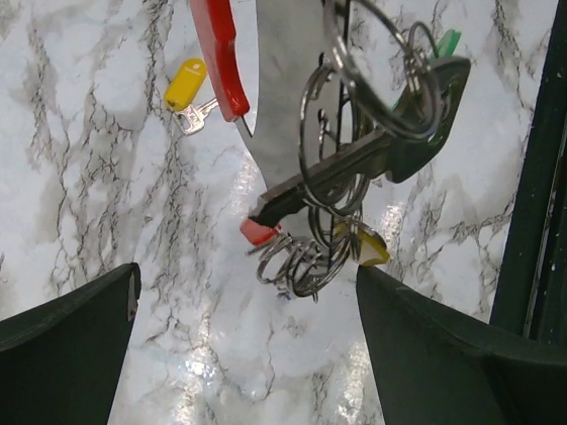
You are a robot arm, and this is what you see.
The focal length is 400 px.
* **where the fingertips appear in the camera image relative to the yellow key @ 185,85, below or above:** below
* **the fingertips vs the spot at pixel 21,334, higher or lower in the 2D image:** higher
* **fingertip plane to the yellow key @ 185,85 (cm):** 21.0
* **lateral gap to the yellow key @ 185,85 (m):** 0.057 left
